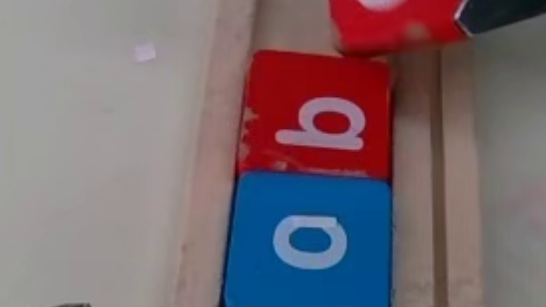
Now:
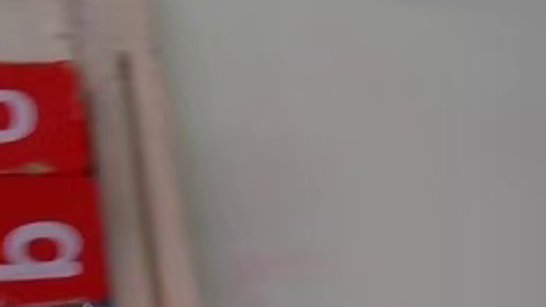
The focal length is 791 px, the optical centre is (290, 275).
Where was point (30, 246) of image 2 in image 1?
[319, 117]
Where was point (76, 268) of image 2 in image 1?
[358, 143]
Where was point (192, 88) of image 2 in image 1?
hidden
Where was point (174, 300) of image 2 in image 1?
[455, 195]
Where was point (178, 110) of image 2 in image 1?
hidden
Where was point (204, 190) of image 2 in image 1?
[498, 99]
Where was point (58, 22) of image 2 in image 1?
out of view
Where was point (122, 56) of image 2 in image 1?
out of view
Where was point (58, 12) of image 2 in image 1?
out of view
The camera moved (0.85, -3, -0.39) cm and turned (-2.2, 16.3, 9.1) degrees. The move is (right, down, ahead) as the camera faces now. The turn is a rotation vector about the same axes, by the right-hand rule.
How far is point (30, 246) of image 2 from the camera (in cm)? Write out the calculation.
Same point in image 1: (319, 117)
Lens distortion: small
With the camera's turn undone = (319, 117) rotated by (2.2, -16.3, -9.1) degrees = (60, 95)
Shift in y = 95 - 246 = -151 px
Pixels from centre = 95 - 275 = -180 px
Depth = (focal length * move down - pixels from centre * move ahead) / shift = (791 * (-3) - (-180) * (-0.39)) / (-151) = (-2373 - 70.2) / (-151) = -2443.2 / (-151) = 16.2 cm
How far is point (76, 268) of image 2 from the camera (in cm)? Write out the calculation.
Same point in image 1: (358, 143)
Lens distortion: small
With the camera's turn undone = (358, 143) rotated by (2.2, -16.3, -9.1) degrees = (106, 117)
Shift in y = 117 - 268 = -151 px
Pixels from centre = 117 - 275 = -158 px
Depth = (focal length * move down - pixels from centre * move ahead) / shift = (791 * (-3) - (-158) * (-0.39)) / (-151) = (-2373 - 61.62) / (-151) = -2434.62 / (-151) = 16.1 cm
